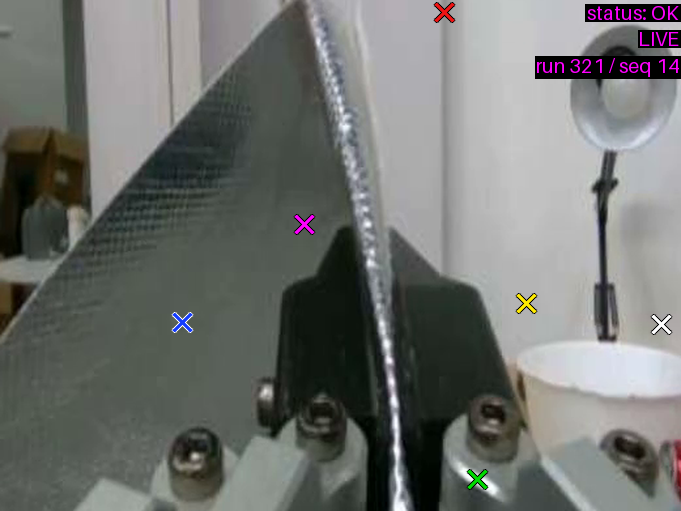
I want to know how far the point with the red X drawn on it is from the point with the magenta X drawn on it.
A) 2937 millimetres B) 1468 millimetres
B
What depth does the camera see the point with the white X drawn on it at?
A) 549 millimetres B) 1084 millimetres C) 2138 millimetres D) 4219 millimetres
B
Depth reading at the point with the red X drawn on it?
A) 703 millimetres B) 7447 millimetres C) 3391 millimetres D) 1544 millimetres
D
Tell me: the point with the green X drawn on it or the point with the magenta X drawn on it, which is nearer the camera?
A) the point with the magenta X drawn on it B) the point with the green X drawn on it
B
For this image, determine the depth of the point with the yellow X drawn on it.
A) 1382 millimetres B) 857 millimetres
A
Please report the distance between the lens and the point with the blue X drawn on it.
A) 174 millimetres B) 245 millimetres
A
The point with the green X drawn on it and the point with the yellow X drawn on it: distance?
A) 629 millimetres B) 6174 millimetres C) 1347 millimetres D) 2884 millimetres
C
